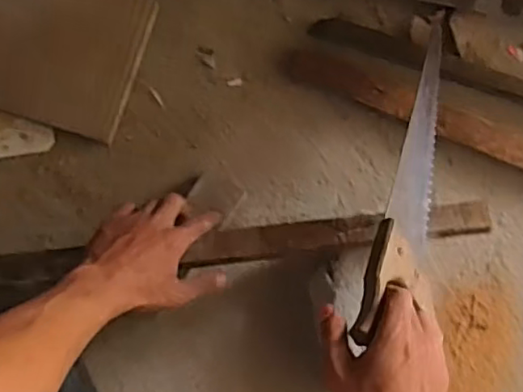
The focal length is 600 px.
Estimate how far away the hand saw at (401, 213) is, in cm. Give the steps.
Endpoints: (444, 24), (352, 353)
Physical span: about 33.1 cm
Span in the image = sqrt((444 - 352)^2 + (353 - 24)^2) = 342 px
Depth = focal length * physical span / span in the image = 600 * 33.1 / 342 = 58.1 cm
